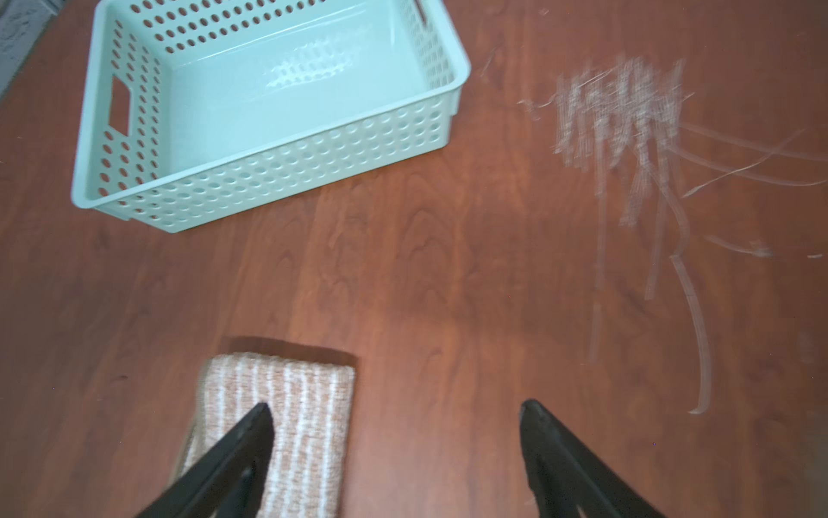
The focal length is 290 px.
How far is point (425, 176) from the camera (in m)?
0.31
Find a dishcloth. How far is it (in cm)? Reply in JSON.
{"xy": [291, 394], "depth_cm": 24.1}
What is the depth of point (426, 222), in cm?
29.4
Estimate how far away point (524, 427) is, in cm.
9.4
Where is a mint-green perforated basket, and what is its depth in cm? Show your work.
Position in the image: (278, 184)
Opposite edges: (81, 116), (453, 116)
Size in pixels = 453 - 81 = 372 px
Physical size: about 35.6 cm
Depth = focal length * physical size / size in pixels = 290 * 35.6 / 372 = 27.8 cm
